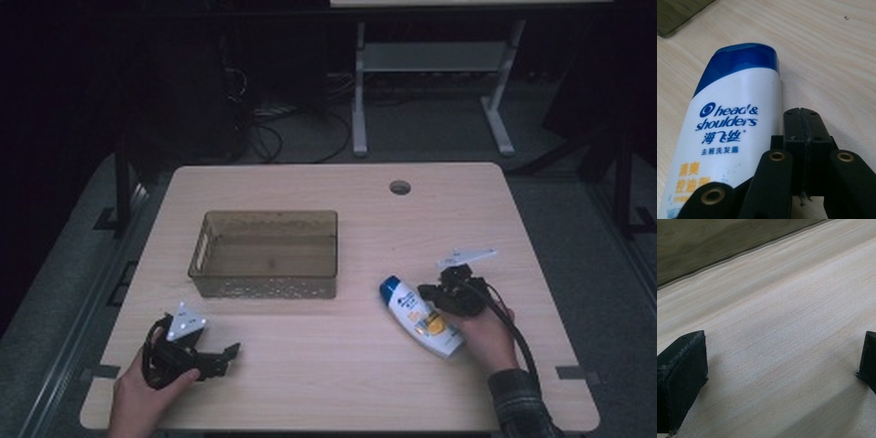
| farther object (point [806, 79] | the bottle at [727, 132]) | Point [806, 79]. |
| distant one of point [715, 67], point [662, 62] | Point [662, 62]. |
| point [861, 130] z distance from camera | 123 mm. |
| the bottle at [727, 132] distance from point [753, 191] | 47 mm. |
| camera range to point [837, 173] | 61 mm. |
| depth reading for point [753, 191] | 55 mm. |
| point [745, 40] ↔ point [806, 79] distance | 67 mm. |
